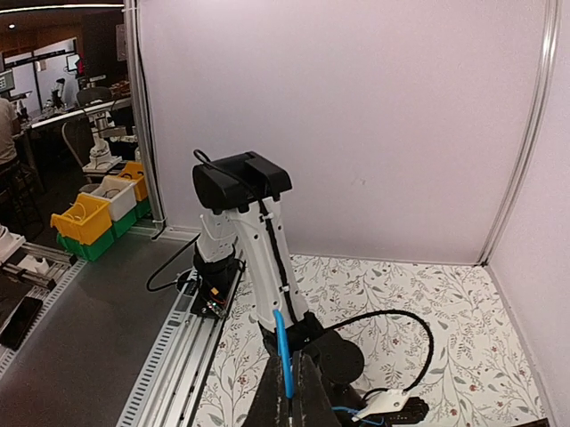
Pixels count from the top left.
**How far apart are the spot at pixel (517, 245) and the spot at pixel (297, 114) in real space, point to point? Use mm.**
685 millimeters.

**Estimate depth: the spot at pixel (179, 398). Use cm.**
46.1 centimeters.

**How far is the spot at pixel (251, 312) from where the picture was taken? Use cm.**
65.2 centimeters.

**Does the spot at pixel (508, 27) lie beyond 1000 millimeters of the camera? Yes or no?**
No.

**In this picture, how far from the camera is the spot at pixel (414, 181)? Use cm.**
73.6 centimeters.

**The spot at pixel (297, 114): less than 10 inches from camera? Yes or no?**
No.

